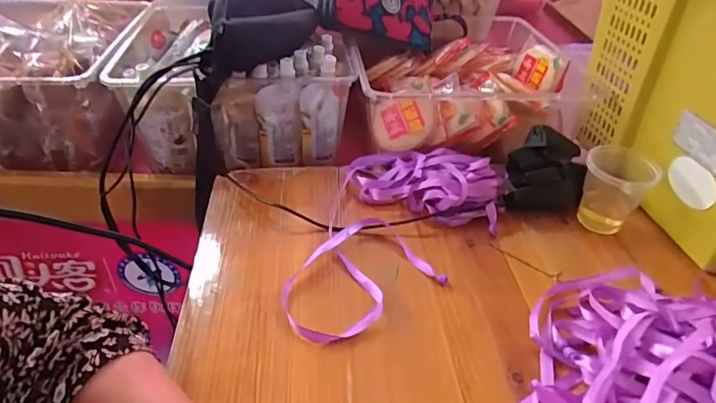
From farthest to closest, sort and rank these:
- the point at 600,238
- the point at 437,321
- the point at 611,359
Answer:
1. the point at 600,238
2. the point at 437,321
3. the point at 611,359

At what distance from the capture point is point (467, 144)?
61.6cm

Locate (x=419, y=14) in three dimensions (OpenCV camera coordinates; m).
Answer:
(0.097, -0.296, 0.755)

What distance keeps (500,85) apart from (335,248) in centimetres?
33.2

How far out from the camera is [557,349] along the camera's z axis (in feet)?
1.25

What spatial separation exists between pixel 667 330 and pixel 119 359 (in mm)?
395

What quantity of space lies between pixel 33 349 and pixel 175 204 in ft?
1.18

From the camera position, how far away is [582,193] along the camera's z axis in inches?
20.56

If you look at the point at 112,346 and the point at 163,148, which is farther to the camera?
the point at 163,148

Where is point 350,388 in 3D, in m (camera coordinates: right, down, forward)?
(-0.006, 0.142, 0.362)

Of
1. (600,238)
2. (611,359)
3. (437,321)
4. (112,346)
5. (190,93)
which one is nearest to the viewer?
(112,346)

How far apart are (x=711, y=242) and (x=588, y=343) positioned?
20.0 centimetres

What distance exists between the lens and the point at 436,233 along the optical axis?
1.647 feet

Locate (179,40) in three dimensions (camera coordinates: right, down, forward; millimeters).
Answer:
(-260, -234, 693)

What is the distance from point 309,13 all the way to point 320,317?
1.424ft

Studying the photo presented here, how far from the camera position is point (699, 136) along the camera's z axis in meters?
0.45

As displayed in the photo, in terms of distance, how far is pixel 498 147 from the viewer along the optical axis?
0.64 meters

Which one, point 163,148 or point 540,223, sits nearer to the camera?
point 540,223

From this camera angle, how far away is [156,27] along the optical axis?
0.73 m

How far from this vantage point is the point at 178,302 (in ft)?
2.47

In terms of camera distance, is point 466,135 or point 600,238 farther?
point 466,135

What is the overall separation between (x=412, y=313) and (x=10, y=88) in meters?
0.53

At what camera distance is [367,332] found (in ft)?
1.29
